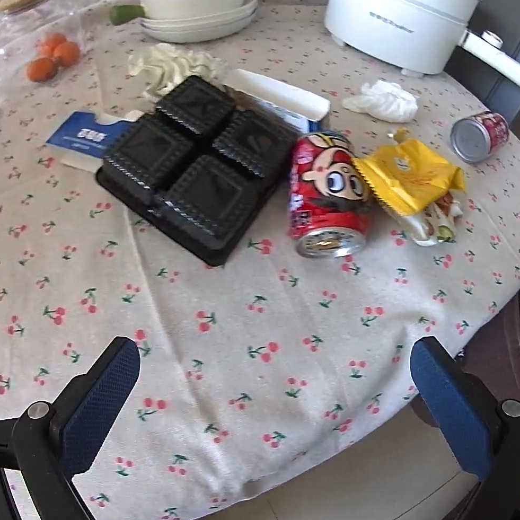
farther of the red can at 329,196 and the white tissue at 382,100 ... the white tissue
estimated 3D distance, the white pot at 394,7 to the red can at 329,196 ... 34.3 cm
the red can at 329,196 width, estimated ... 5.4 cm
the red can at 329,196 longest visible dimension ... 9.4 cm
